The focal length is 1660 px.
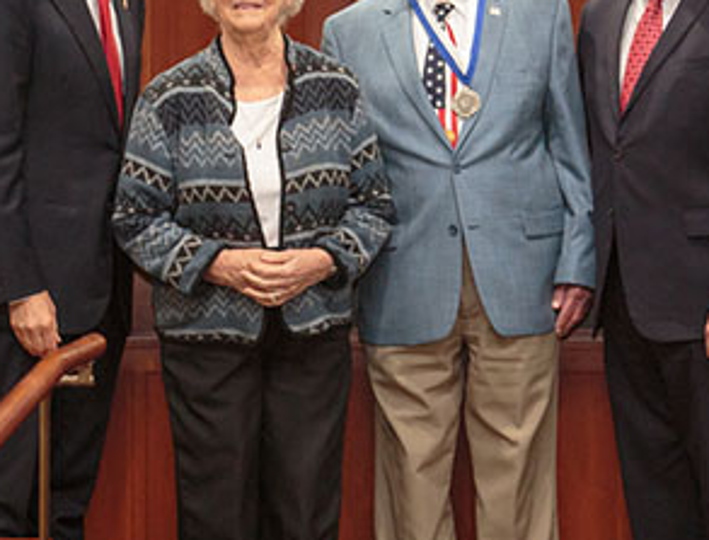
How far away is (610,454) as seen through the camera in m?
3.76

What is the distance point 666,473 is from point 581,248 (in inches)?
20.4

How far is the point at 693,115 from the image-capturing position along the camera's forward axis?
132 inches

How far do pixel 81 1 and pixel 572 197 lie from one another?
1.09 m

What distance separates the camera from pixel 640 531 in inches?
139

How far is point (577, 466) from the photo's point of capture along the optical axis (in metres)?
3.77

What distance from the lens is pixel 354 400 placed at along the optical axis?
12.4ft

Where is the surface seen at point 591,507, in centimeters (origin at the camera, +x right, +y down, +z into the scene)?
(54, 54, 378)

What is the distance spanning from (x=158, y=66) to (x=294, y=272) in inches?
154

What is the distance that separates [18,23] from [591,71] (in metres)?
1.19

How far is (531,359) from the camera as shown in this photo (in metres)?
3.47

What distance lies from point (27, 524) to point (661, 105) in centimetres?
157

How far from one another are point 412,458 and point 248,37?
0.94 m

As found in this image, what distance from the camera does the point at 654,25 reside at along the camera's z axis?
3434 millimetres

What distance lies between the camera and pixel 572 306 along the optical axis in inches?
136

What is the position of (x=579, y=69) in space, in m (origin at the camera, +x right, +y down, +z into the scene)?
(0.48, -0.43, 3.57)

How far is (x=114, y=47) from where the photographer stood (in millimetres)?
3497

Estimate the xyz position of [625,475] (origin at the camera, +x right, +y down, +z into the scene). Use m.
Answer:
(0.58, 0.44, 3.53)
